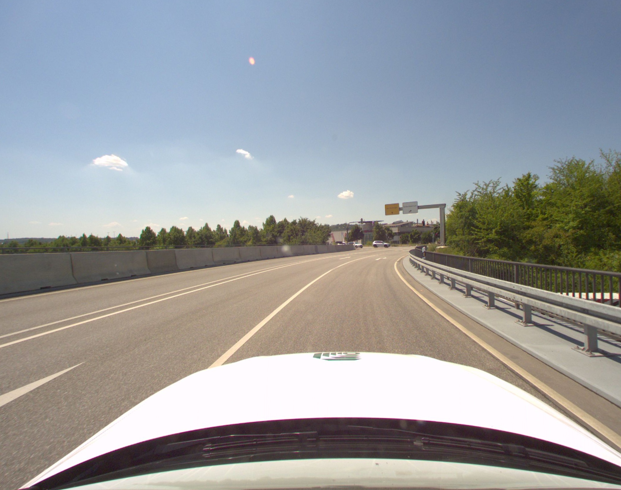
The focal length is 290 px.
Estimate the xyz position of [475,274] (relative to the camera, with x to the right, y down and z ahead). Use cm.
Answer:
(399, 71, 660)

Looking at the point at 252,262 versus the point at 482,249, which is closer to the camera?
the point at 252,262

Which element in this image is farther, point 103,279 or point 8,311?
point 103,279

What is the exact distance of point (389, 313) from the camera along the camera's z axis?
636 cm

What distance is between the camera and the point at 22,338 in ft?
16.9

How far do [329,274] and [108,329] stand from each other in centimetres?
1010

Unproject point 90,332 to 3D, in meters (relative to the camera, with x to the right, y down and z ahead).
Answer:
(-3.82, 1.52, 5.36)

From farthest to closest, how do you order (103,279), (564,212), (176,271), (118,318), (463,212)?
(463,212) → (564,212) → (176,271) → (103,279) → (118,318)

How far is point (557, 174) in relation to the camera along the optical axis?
30.1 meters

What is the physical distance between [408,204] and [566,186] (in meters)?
22.9

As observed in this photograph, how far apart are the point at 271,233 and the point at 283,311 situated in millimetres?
62993

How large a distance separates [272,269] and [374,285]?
817cm

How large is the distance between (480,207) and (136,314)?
39.9 meters

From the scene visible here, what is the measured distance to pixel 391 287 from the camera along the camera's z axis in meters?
10.1

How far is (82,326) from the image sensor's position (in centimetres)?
573

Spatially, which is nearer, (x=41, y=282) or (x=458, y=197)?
(x=41, y=282)

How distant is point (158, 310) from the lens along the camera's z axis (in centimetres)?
707

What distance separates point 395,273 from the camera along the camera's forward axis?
587 inches

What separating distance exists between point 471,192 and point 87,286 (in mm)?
38577

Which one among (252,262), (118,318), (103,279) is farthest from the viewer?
(252,262)

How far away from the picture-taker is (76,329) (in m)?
5.56

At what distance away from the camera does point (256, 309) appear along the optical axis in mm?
7002

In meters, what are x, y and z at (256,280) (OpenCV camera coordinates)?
(-2.25, 1.51, 12.53)
